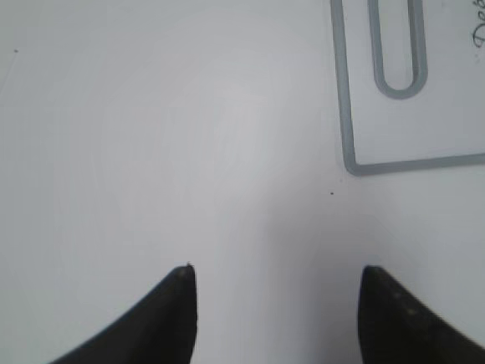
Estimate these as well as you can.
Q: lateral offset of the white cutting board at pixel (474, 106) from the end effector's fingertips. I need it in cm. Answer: 15.3 cm to the right
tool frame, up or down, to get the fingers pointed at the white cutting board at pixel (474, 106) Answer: Up
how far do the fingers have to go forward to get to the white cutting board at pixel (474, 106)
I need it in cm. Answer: Approximately 21.8 cm
